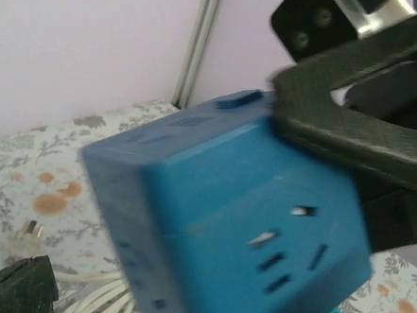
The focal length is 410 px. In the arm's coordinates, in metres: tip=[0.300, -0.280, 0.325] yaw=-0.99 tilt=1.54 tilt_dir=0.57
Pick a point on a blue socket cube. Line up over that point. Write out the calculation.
Blue socket cube: at (230, 237)
Going straight down, the gripper lands at: (242, 279)
Offset right in the image ≈ -0.006 m
Offset up in the image ≈ 0.002 m
Image right, in the arm's axes = (cos(yaw), sin(yaw)) = (cos(-0.99), sin(-0.99)) = (0.549, -0.836)
Image up, in the arm's axes = (-sin(yaw), cos(yaw)) = (0.836, 0.549)
Move = offset right × image right + offset up × image up = -0.006 × (0.549, -0.836) + 0.002 × (0.836, 0.549) = (-0.002, 0.006) m
Goal = tip + move = (0.300, -0.280) + (-0.002, 0.006) = (0.298, -0.274) m
Distance to move = √((-0.002)² + 0.006²) = 0.006 m
Lined up before the move (within 0.02 m)? 0.006 < 0.02, so yes
